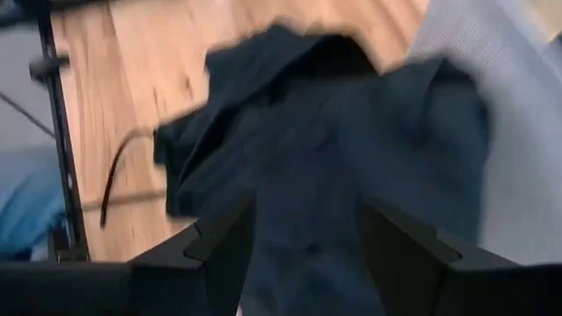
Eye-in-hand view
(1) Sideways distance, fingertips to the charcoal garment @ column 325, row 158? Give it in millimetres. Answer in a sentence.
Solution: In the left-right direction, the charcoal garment @ column 325, row 158 is displaced from the claw by 21 millimetres to the right.
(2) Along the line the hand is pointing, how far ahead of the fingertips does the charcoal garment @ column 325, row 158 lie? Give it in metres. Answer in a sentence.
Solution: Along where the gripper points, the separation between its tips and the charcoal garment @ column 325, row 158 is 0.100 metres.
